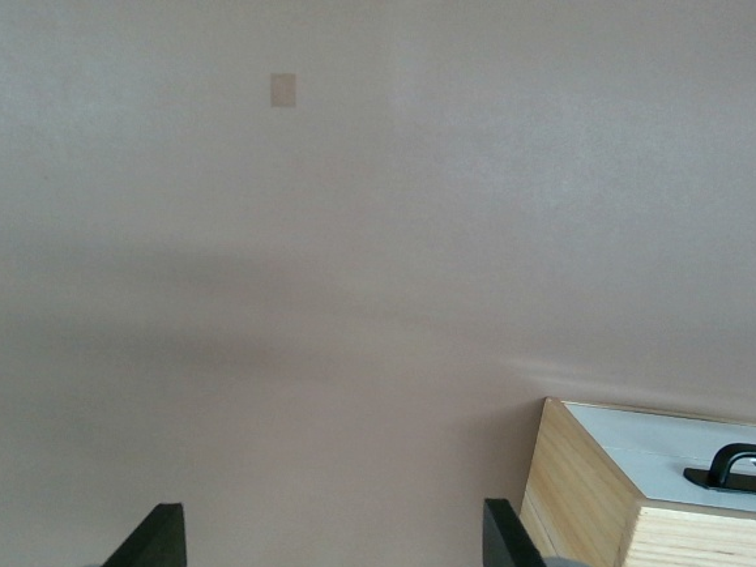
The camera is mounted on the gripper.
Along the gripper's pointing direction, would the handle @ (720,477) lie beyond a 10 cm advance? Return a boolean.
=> true
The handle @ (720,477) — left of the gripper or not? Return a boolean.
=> false
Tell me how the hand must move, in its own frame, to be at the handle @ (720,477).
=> right by 28.4 cm, then down by 8.1 cm, then forward by 22.1 cm
